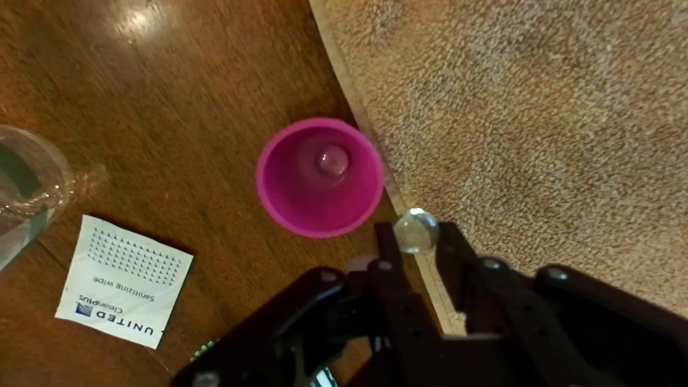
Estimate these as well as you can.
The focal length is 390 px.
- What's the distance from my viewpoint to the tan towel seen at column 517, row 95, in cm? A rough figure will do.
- Around 20 cm
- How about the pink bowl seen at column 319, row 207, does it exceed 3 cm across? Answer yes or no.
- Yes
